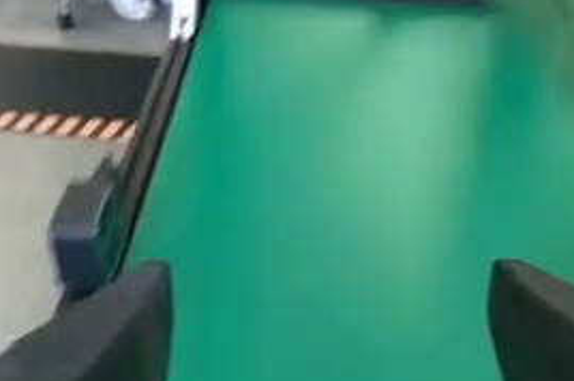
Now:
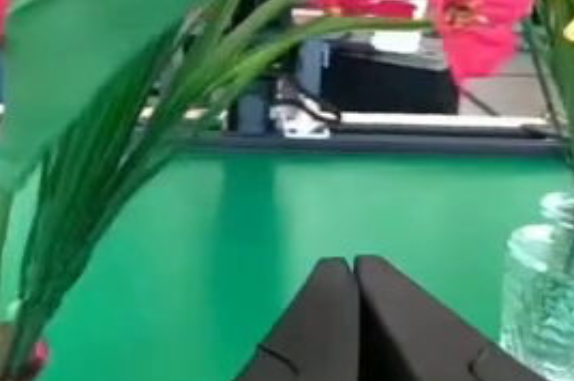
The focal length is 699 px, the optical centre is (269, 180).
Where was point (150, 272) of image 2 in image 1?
[545, 171]
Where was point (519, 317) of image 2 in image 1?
out of view
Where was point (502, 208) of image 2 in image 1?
out of view
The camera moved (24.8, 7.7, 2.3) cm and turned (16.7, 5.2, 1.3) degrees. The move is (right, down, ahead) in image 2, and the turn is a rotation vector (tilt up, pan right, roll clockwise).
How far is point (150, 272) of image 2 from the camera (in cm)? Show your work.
Same point in image 1: (545, 171)
Lens distortion: small
With the camera's turn undone = (545, 171) rotated by (-16.7, -5.2, -1.3) degrees = (485, 371)
Disparity in x = 485 − 150 = 335 px
Pixels from centre = 485 − 269 = 216 px
Depth = (focal length × move right − pixels from centre × move ahead) / disparity = (699 × 24.8 − 216 × 2.3) / 335 = (17335.2 − 496.8) / 335 = 16838.4 / 335 = 50.3 cm
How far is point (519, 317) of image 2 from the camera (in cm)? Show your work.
Same point in image 1: out of view, so can't triangulate
Depth by eye ≈ 38.8 cm
